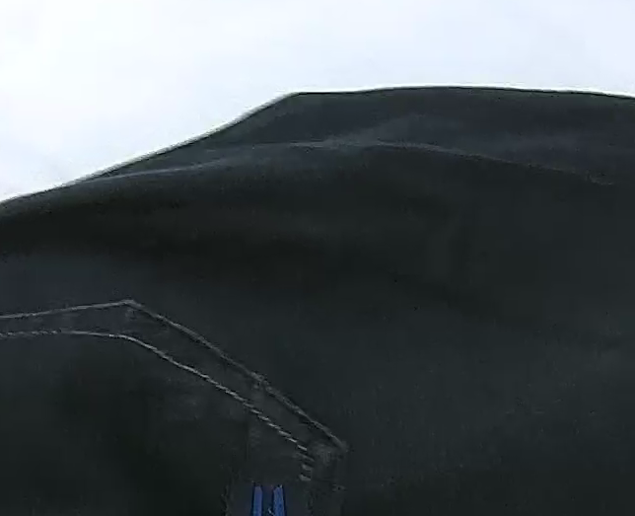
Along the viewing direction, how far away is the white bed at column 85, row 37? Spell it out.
Twelve inches
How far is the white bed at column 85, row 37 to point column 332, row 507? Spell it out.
Twelve inches
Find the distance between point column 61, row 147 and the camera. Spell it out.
Nine inches
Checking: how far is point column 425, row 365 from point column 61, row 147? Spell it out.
Seven inches
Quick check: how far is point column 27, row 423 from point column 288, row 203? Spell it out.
Four inches
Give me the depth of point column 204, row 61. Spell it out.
Twelve inches
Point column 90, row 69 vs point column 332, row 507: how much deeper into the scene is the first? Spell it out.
Six inches
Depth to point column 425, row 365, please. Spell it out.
Six inches
